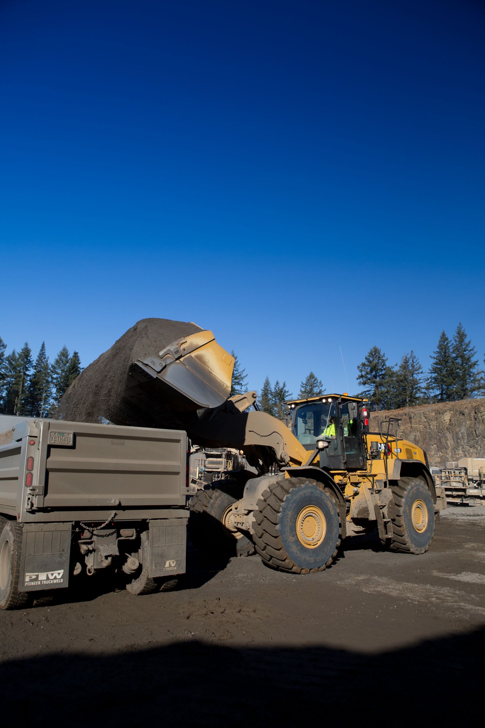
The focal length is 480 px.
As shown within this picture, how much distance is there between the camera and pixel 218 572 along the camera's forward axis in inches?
301

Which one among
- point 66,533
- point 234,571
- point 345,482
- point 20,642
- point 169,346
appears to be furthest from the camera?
point 345,482

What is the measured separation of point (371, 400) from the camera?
60.2m

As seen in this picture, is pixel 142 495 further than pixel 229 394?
No

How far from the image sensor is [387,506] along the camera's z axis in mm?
9492

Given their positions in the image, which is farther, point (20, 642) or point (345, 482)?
point (345, 482)

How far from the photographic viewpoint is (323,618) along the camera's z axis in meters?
5.16

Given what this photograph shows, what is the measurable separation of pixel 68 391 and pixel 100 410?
3.53 ft

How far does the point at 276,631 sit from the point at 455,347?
73.8 m

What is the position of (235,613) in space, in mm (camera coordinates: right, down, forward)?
(-80, 2734, 5285)

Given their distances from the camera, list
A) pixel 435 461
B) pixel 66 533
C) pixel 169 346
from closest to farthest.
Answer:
pixel 66 533 → pixel 169 346 → pixel 435 461

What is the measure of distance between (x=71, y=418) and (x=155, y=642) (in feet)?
12.5

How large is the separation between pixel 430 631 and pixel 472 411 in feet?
117

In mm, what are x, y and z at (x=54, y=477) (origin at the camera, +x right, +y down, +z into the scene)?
(-1979, 1188, 5059)

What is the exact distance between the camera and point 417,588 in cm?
668

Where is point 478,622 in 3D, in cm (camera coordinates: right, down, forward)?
(252, 276, 514)

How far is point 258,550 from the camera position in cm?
741

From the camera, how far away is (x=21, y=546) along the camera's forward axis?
4.79m

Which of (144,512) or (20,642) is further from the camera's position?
(144,512)

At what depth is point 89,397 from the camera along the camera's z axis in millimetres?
7027

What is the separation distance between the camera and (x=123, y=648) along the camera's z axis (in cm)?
409

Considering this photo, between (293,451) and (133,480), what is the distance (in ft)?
12.4

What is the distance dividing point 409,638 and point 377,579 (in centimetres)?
275
